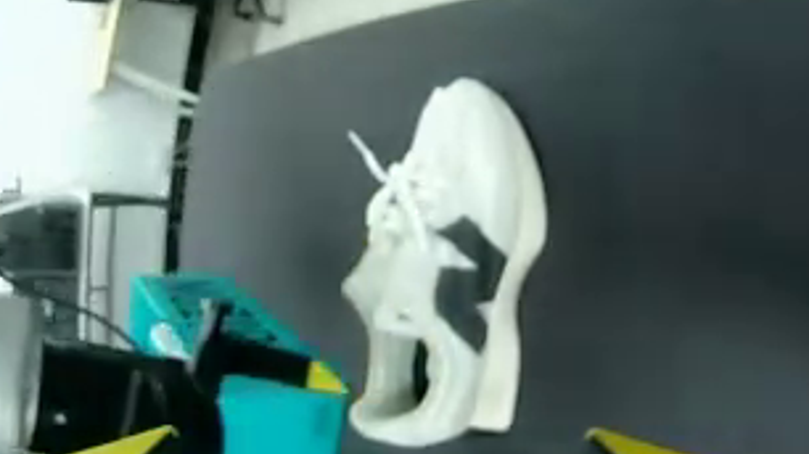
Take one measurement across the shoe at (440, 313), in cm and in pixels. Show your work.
Physical span ≈ 27.3 cm
Endpoints: (434, 441), (453, 83)
Span in pixels = √((453 − 434)² + (441 − 83)²) = 359 px
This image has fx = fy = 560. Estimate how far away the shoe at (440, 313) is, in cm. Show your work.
Depth = focal length × physical span / span in pixels = 560 × 27.3 / 359 = 42.6 cm
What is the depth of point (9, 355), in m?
0.203
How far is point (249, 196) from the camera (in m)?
0.838
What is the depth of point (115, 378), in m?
0.237
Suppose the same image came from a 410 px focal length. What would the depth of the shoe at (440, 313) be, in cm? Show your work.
Depth = focal length × physical span / span in pixels = 410 × 27.3 / 359 = 31.2 cm
